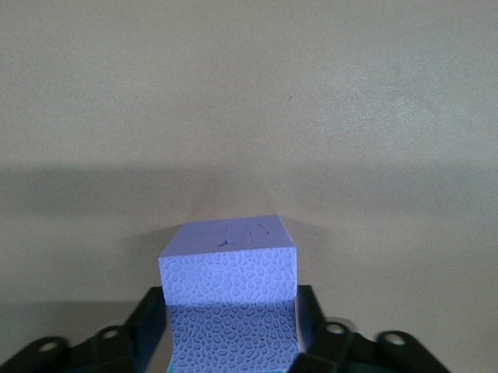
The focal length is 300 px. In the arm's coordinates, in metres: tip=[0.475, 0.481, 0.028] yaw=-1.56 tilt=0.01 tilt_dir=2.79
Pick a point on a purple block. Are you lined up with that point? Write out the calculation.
Purple block: at (231, 299)
Where the gripper would land: (230, 297)
Gap right in the picture ≈ 0.002 m
Gap up in the picture ≈ 0.014 m
Picture right, in the arm's axes = (cos(yaw), sin(yaw)) = (cos(-1.56), sin(-1.56)) = (0.011, -1.000)
Picture up, in the arm's axes = (-sin(yaw), cos(yaw)) = (1.000, 0.011)
Move = gap right × picture right + gap up × picture up = 0.002 × (0.011, -1.000) + 0.014 × (1.000, 0.011) = (0.014, -0.002) m
Target = tip + move = (0.475, 0.481) + (0.014, -0.002) = (0.489, 0.479) m
Length of the move = √(0.014² + (-0.002)²) = 0.014 m
Lined up (within 0.02 m)? 0.014 < 0.02, so yes
